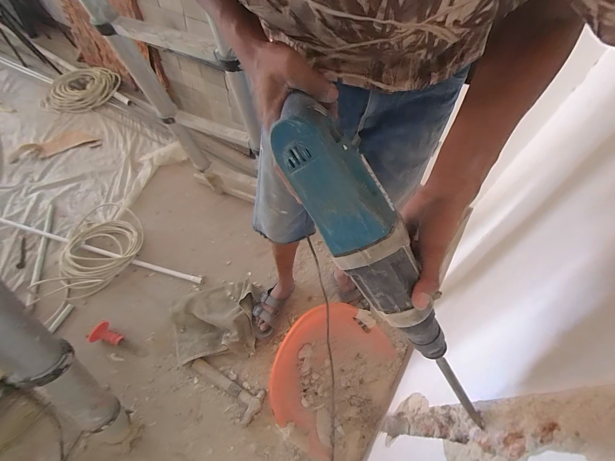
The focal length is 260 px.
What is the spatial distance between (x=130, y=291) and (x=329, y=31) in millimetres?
1192

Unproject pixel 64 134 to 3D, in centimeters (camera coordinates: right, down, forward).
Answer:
(-153.1, -59.9, 163.6)

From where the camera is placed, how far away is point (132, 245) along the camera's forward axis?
1.151m

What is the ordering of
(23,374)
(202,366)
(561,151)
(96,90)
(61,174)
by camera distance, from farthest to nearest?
(96,90), (61,174), (202,366), (561,151), (23,374)

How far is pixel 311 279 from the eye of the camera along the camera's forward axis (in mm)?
1157

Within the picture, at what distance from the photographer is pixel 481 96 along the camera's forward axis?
314 mm

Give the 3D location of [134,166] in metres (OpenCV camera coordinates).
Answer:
(-0.992, -0.364, 1.492)

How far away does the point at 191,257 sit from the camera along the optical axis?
1.169m

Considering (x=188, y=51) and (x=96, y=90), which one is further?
(x=96, y=90)

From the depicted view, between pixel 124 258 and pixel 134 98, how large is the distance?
1.421 m

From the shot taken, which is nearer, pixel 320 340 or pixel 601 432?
pixel 601 432

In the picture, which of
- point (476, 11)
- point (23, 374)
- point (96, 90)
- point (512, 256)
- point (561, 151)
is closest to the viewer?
point (476, 11)

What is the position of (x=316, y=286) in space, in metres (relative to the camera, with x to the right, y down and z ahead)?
(0.039, 0.247, 1.131)

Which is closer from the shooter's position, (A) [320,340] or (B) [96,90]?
(A) [320,340]

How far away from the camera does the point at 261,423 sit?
33.09 inches

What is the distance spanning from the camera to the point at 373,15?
0.227 m

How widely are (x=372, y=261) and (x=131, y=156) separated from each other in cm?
174.6

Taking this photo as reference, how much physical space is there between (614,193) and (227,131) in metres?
0.989

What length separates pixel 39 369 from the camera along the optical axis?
1.451 feet

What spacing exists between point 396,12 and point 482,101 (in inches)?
6.37

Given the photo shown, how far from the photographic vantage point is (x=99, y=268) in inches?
41.73

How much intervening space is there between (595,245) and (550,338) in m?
0.142

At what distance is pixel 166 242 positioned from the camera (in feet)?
3.991
